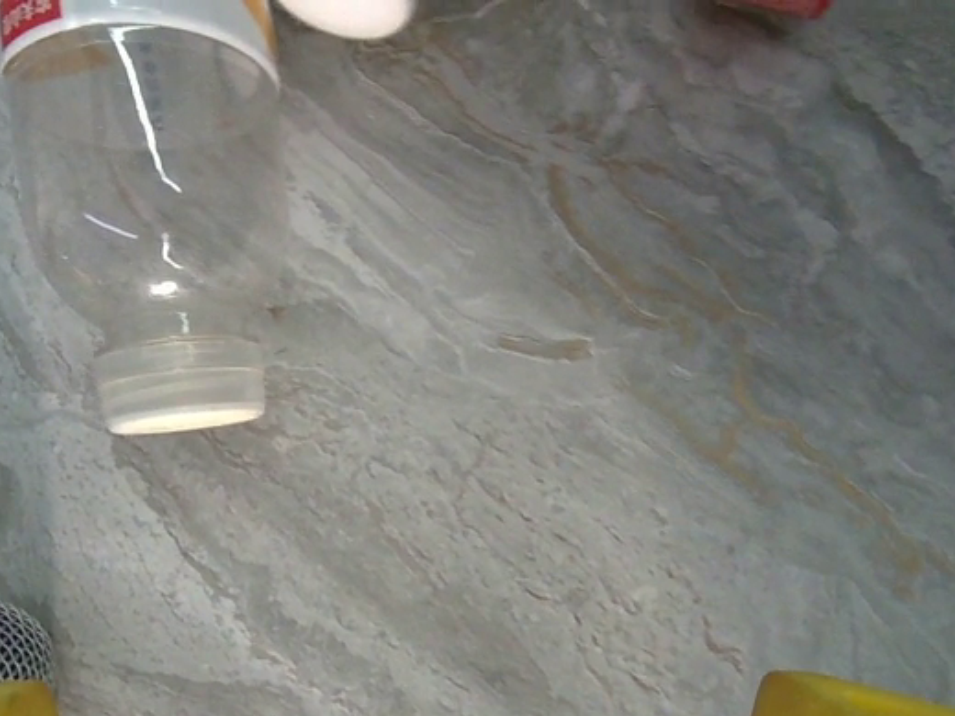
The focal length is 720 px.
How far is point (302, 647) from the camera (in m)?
0.20
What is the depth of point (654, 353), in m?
0.19
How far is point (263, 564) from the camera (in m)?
0.21
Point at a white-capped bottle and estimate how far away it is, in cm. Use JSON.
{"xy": [142, 101], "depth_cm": 15.9}
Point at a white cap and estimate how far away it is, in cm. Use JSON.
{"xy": [162, 386], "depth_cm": 16.4}
